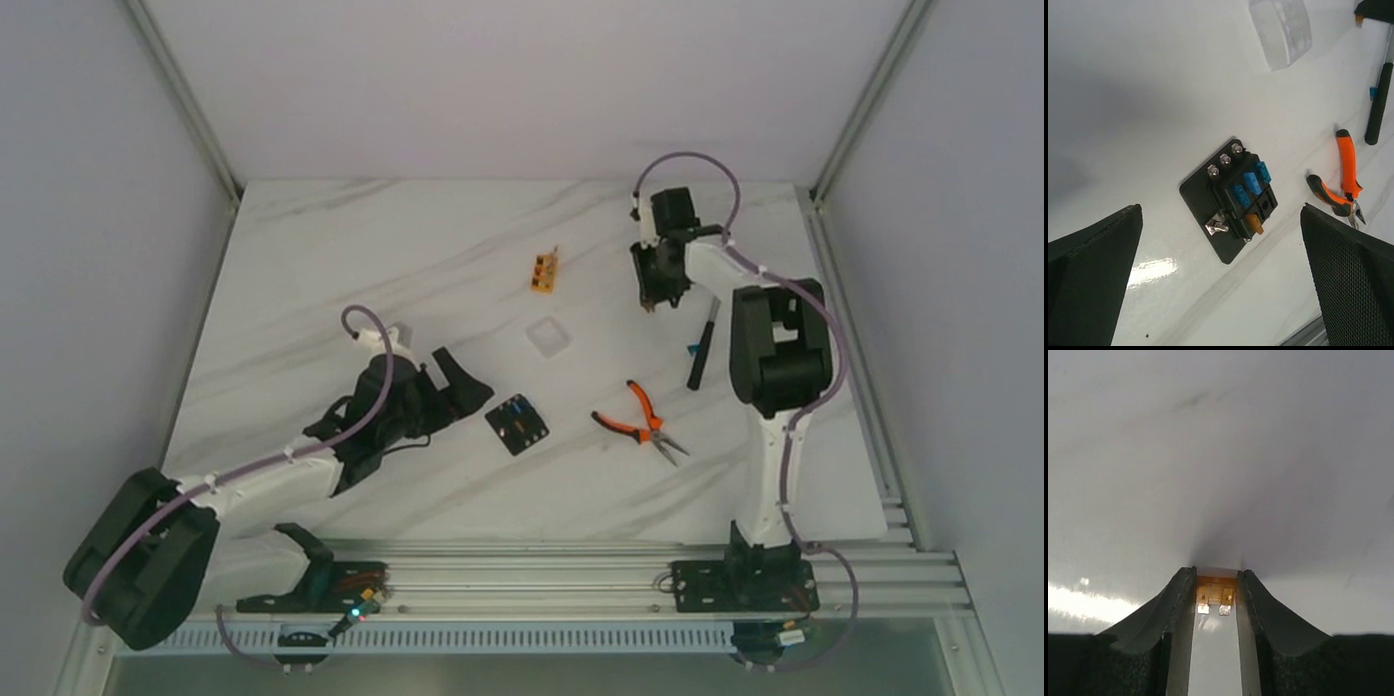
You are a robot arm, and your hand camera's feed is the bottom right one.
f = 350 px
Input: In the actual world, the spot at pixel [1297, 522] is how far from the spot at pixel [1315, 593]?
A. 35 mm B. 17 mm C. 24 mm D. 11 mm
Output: A.
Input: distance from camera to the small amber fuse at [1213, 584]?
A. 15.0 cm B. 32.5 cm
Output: A.
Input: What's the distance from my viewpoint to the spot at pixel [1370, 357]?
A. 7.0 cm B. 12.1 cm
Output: B.
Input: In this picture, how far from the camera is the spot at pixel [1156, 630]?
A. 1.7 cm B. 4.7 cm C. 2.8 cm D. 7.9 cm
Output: D.
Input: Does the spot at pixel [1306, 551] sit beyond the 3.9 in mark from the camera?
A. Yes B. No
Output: A.
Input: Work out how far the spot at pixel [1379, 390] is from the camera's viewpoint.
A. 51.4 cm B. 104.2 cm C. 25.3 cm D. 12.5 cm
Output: D.
